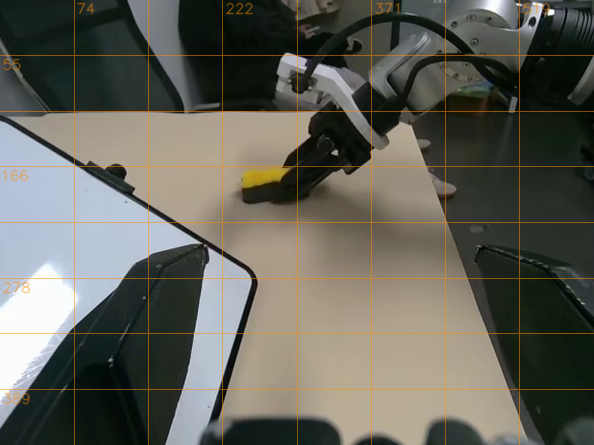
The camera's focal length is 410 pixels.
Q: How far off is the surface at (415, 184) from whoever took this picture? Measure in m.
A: 0.416 m
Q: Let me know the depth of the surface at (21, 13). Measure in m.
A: 0.878 m
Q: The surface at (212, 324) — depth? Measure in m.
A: 0.248 m
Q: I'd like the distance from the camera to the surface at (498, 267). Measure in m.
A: 0.092 m
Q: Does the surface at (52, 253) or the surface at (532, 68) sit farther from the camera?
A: the surface at (532, 68)
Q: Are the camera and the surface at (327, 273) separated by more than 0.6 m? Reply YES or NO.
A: NO
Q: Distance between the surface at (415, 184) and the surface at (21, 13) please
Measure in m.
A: 0.953 m
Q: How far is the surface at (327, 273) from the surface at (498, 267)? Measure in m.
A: 0.221 m
